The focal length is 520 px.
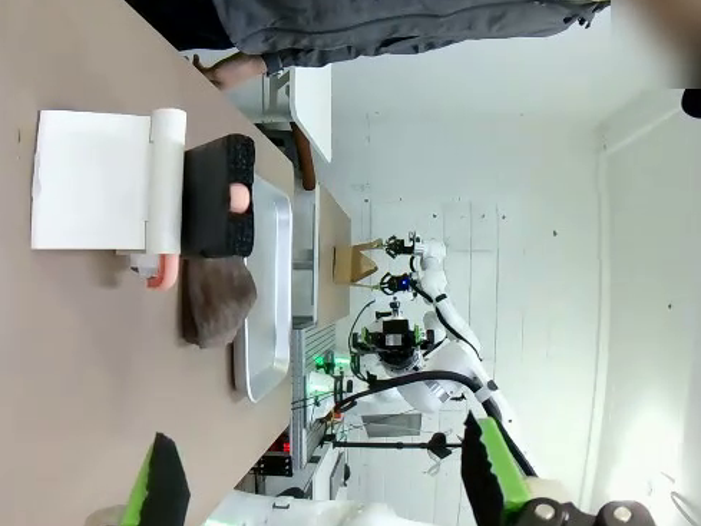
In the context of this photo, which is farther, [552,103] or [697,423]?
[552,103]

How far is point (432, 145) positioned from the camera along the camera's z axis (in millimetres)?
4040

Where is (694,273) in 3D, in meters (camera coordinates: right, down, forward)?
(1.869, 0.014, 2.392)

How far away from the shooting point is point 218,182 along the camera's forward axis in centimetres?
33.8

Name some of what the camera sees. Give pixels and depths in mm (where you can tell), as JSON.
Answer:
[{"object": "tray", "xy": [265, 298]}, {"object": "cloth", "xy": [215, 304], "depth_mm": 609}]

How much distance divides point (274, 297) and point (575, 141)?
3.552m

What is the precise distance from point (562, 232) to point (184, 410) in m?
3.762

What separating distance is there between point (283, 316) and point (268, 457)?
135.2 centimetres

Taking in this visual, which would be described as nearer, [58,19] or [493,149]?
[58,19]

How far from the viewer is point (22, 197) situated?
1.013ft

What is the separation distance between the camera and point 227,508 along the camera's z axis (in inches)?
37.59

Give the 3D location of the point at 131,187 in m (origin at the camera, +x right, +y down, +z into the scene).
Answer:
(-0.160, -0.058, 0.355)

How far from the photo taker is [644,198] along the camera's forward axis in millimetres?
3027

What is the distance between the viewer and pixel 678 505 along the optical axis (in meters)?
2.251

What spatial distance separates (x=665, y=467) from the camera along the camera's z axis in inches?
98.96

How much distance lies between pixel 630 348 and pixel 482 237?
1411 millimetres

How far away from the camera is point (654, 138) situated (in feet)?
9.205

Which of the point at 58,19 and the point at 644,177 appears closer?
the point at 58,19
